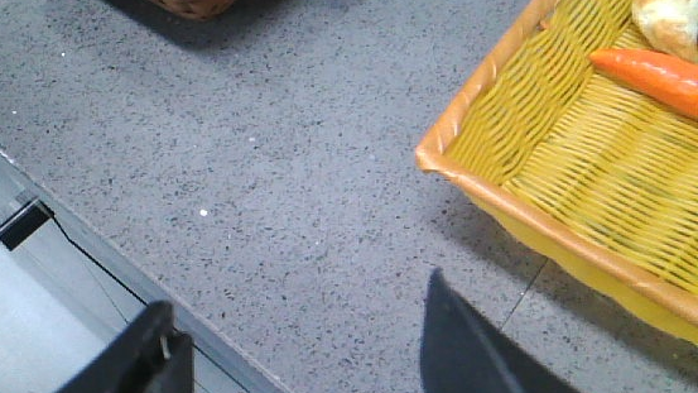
Which side of the carrot is its far side from the gripper, left or right, as the camera sees it?
right
If you were moving the carrot instead, would you move it left or right, as the camera sees it, to put it dead centre?
left
